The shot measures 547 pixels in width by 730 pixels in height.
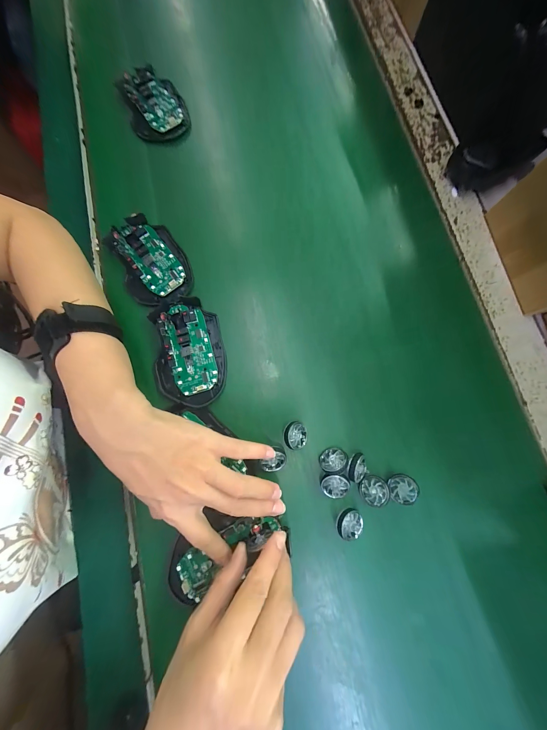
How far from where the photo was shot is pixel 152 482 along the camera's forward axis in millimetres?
185

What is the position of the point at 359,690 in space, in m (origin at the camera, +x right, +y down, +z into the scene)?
(0.073, 0.278, 0.215)

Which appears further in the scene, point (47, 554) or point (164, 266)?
point (164, 266)

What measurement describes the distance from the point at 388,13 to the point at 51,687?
1.513 meters

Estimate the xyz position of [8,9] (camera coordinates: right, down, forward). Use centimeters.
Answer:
(-59.6, -80.0, 56.5)

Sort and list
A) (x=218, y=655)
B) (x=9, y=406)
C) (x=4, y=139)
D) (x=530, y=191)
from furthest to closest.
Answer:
(x=4, y=139), (x=530, y=191), (x=9, y=406), (x=218, y=655)

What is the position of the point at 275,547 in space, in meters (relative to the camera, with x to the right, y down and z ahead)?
(0.001, 0.144, 0.198)

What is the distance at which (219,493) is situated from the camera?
0.193m

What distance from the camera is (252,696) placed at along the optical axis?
0.469ft

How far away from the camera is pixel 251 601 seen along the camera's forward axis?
0.555 feet

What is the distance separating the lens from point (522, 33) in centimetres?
38.9

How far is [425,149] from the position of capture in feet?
1.089

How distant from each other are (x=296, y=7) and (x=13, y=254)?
19.70 inches

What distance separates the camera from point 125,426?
0.183 metres

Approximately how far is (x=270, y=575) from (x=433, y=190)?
0.447 metres

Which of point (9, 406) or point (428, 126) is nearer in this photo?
point (9, 406)

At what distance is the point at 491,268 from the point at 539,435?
186mm

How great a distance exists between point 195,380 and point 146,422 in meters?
0.079

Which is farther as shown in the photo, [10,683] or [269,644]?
[10,683]

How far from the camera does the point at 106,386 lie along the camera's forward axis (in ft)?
0.614

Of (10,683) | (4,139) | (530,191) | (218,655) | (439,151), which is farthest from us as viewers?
(4,139)

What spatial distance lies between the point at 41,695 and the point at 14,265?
3.197 feet

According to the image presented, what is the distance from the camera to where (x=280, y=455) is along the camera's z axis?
0.238 meters
